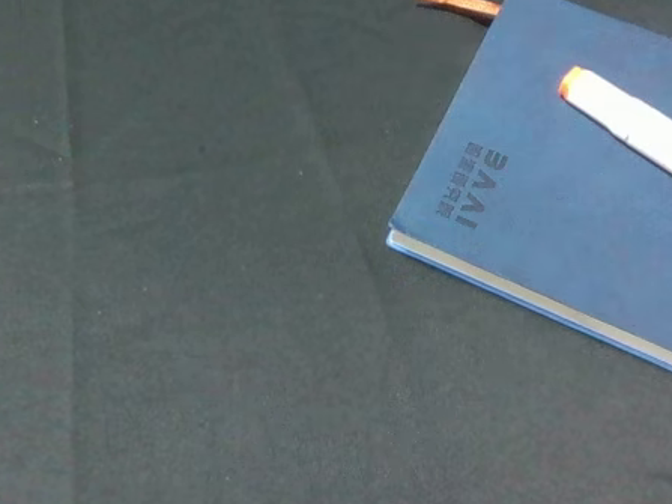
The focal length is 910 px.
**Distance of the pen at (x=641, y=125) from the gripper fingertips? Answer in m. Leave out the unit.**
0.305

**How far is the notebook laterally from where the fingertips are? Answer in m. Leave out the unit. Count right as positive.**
0.093

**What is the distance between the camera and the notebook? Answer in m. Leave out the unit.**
0.382

